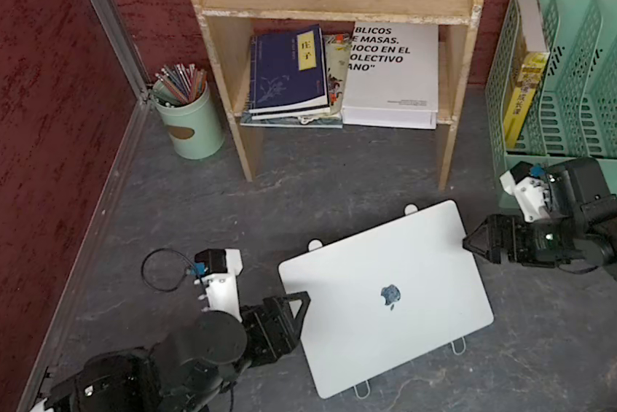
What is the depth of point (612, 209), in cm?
64.2
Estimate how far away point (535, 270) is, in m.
0.953
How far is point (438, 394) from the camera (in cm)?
81.7
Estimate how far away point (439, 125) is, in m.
0.883
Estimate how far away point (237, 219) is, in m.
1.010
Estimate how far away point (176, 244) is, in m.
0.975
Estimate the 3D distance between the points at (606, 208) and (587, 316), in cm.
35.5
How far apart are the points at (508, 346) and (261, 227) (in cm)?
48.6
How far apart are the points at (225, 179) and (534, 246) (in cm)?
63.4
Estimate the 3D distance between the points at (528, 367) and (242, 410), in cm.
45.0
